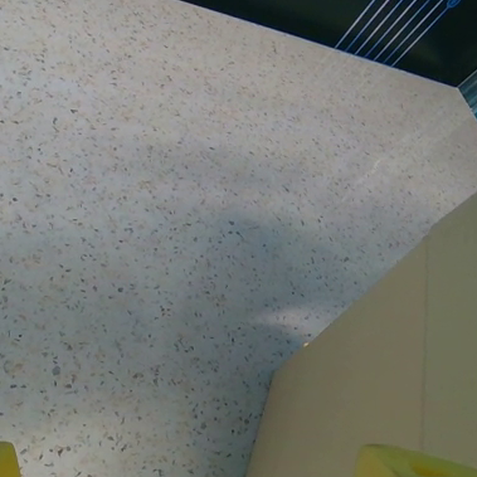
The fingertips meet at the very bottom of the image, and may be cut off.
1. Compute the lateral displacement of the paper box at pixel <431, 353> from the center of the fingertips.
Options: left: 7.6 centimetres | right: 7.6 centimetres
right: 7.6 centimetres
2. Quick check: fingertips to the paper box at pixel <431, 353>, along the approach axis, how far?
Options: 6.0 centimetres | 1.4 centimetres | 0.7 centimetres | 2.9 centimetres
6.0 centimetres
